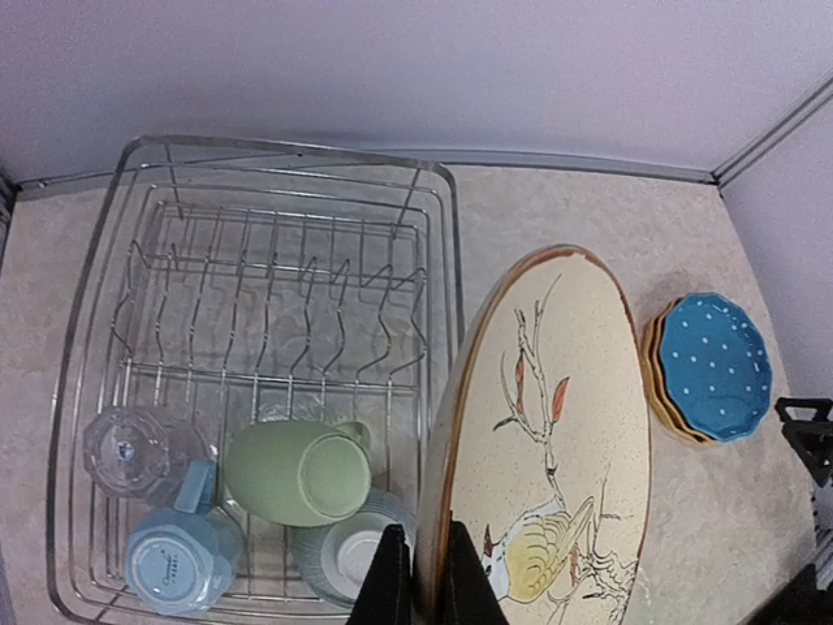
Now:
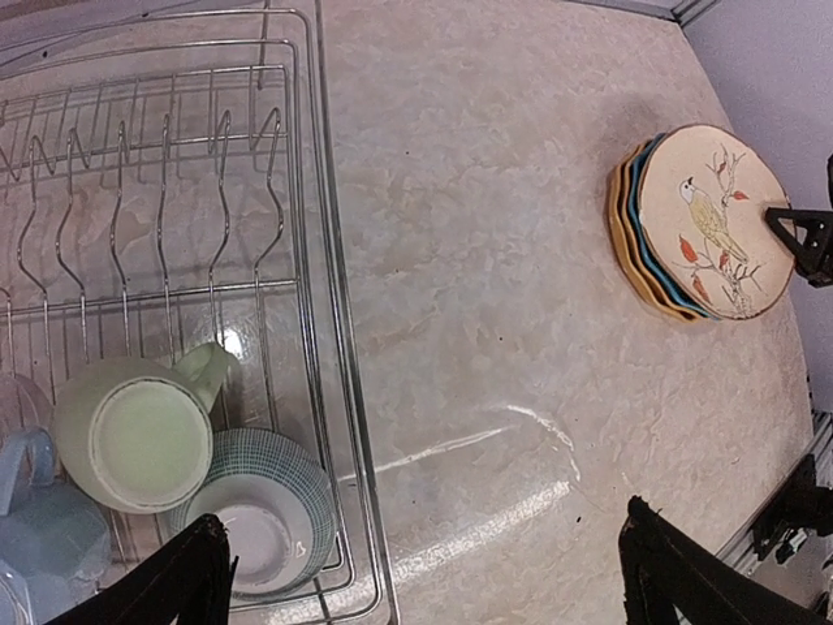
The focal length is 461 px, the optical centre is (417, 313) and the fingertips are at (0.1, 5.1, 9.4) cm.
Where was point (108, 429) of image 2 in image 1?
[312, 462]
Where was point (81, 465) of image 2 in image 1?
[280, 484]
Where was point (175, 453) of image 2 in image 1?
[348, 485]
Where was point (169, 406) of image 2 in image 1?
[350, 454]
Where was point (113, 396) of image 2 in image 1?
[319, 442]
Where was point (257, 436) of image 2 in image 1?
[379, 491]
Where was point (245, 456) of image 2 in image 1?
[374, 502]
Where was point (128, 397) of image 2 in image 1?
[327, 444]
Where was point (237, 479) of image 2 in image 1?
[368, 516]
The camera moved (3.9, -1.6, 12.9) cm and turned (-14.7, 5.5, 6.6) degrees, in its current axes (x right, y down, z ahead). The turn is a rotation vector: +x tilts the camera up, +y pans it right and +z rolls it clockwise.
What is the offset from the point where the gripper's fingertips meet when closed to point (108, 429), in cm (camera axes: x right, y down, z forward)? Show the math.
In image 1: (312, 462)
Lens distortion: too large to triangulate
Depth ≈ 15.1 cm
Right of the camera ≈ -12.4 cm
Down from the camera ≈ 4.6 cm
Offset = (right, down, depth) - fingertips = (-12.4, 4.6, 15.1) - (0.1, 5.1, 9.4) = (-12.5, -0.5, 5.7) cm
Between the fingers? no
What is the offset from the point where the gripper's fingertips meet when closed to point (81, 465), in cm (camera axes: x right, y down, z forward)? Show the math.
In image 1: (280, 484)
Lens distortion: too large to triangulate
Depth ≈ 14.9 cm
Right of the camera ≈ -14.1 cm
Down from the camera ≈ 6.3 cm
Offset = (right, down, depth) - fingertips = (-14.1, 6.3, 14.9) - (0.1, 5.1, 9.4) = (-14.2, 1.2, 5.5) cm
Between the fingers? no
